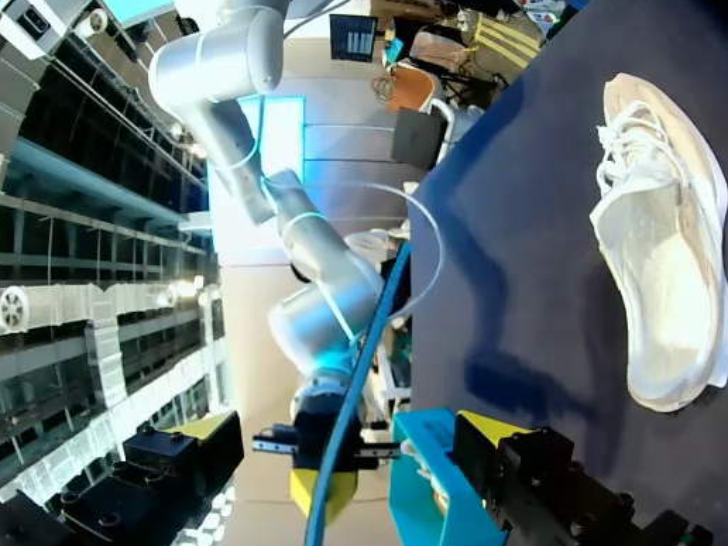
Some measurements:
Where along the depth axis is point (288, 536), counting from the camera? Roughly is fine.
1.5 meters
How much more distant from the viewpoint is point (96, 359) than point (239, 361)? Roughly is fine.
0.7 meters
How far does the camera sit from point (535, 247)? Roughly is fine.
0.4 meters
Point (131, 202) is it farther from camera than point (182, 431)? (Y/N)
Y
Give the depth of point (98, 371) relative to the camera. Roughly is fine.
3.0 meters
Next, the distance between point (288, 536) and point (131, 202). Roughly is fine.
5.2 meters
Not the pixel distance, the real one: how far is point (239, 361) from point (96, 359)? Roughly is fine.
3.1 meters
